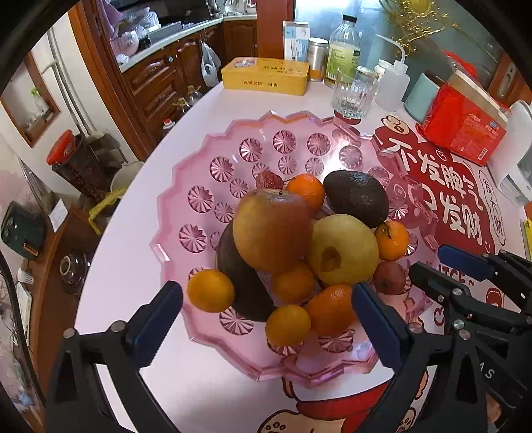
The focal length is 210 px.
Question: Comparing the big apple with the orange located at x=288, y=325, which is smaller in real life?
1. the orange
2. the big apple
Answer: 1

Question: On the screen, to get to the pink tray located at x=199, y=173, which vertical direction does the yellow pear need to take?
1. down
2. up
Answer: 2

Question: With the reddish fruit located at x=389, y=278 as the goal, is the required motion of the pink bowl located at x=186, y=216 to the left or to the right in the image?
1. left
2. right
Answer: 2

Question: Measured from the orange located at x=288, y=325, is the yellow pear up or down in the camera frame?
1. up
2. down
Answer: 1

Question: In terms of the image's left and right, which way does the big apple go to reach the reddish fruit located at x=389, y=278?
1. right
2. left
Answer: 1

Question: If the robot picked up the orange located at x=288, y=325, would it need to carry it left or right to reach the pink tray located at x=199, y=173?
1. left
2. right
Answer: 1

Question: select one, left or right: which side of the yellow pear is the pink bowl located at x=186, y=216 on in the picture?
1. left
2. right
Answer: 1

